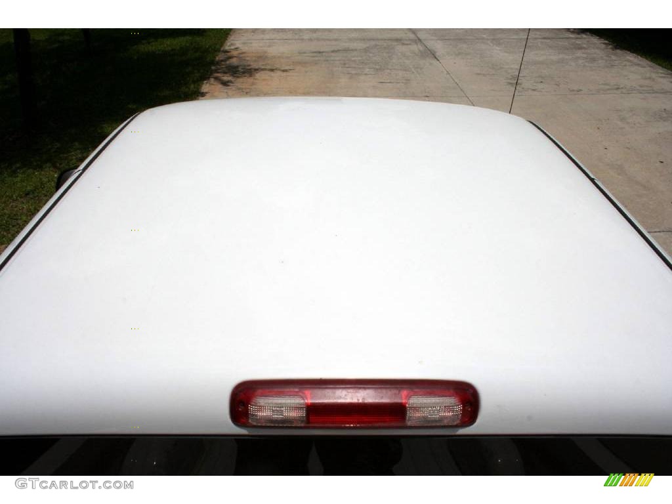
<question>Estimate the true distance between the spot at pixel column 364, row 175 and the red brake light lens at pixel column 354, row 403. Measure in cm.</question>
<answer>70.4 cm</answer>
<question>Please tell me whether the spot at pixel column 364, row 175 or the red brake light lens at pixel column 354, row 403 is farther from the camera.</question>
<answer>the spot at pixel column 364, row 175</answer>
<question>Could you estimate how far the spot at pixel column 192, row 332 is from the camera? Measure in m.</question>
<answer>1.593 m</answer>
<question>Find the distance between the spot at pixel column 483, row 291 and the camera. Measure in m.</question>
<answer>1.676 m</answer>
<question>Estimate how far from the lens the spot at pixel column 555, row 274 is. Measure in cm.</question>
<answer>174.4 cm</answer>
